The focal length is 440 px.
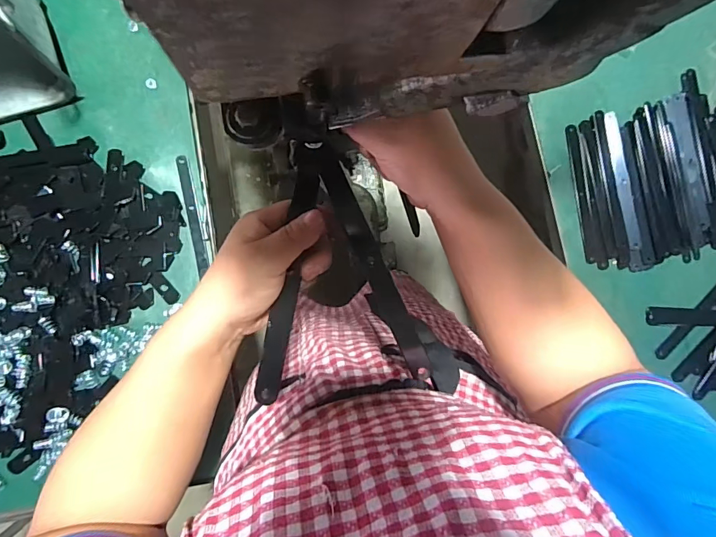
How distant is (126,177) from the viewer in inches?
21.55

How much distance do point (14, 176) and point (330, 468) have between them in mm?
533

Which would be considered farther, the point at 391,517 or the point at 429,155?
the point at 429,155

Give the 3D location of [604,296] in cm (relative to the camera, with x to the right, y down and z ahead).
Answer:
(35.5, 4.0, 62.5)

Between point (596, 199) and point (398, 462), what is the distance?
53.3cm

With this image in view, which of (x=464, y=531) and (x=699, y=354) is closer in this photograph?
(x=464, y=531)

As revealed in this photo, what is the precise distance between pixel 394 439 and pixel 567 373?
0.148m

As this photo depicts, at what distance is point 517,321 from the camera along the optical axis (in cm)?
32.3

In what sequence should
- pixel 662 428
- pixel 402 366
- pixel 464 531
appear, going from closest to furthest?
pixel 464 531, pixel 662 428, pixel 402 366

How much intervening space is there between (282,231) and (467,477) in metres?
0.194

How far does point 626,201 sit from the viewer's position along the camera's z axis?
2.052ft

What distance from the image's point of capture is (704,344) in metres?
0.627

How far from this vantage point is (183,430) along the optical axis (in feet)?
1.078

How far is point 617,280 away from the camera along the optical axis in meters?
0.627

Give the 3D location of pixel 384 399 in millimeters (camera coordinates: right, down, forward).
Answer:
(21, 104, 345)

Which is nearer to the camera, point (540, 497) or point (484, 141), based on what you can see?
point (540, 497)

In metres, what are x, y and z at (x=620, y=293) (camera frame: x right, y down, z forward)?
(0.379, 0.036, 0.627)

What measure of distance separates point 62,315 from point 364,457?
0.447 meters

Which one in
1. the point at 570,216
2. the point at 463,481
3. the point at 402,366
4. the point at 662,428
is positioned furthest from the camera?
the point at 570,216

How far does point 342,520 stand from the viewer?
231mm

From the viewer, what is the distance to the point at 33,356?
518 millimetres

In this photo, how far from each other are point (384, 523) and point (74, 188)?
53.5 cm

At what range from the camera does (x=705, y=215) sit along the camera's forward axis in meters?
0.628
